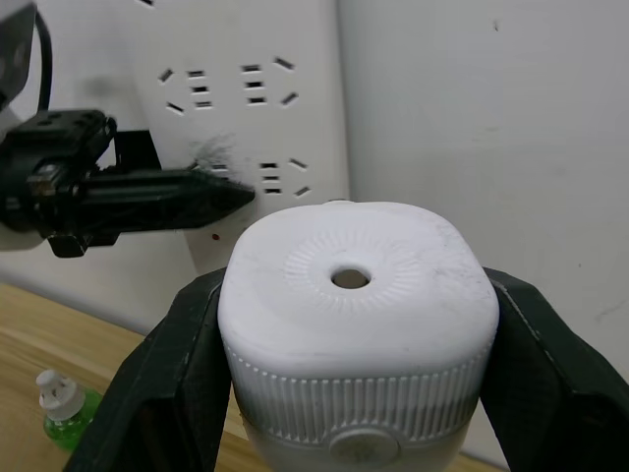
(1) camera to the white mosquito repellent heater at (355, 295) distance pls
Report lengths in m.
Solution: 0.072 meters.
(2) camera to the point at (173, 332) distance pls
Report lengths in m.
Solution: 0.068 meters.
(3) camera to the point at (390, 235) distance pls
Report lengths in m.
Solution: 0.089 meters.
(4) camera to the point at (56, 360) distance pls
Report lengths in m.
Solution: 0.406 meters.
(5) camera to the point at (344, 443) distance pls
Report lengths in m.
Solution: 0.069 meters.
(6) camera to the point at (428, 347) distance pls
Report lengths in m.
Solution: 0.063 meters.
